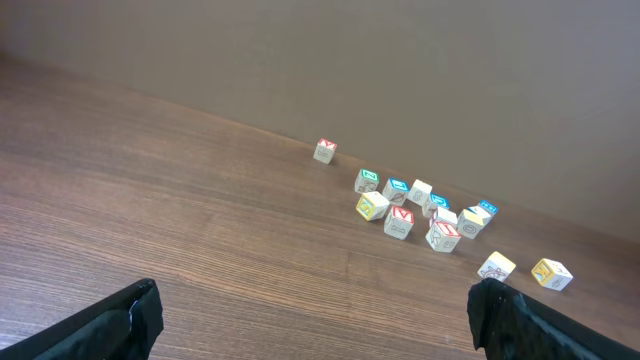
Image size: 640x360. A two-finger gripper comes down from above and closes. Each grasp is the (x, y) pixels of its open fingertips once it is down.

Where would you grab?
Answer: [[470, 255], [518, 289]]

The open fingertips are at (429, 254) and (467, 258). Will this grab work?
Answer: No

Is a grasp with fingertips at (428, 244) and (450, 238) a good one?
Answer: Yes

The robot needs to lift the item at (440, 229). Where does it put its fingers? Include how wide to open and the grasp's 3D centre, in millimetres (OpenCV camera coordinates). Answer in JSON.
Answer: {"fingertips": [[421, 229], [459, 253]], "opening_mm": 60, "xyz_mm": [167, 85, 457]}

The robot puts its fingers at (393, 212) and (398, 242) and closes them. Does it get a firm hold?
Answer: Yes

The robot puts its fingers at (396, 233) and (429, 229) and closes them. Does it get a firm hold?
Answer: No

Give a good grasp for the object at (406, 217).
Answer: [[380, 226], [413, 235]]

